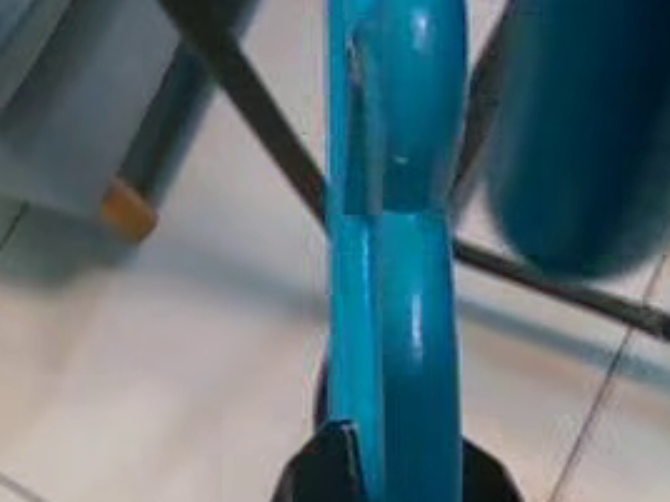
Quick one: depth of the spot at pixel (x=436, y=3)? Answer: 76 millimetres.
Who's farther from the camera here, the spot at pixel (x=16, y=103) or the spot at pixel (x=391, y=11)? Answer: The spot at pixel (x=16, y=103).
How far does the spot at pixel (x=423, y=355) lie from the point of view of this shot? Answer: 72 millimetres.
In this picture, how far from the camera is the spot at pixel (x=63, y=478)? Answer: 851 millimetres.
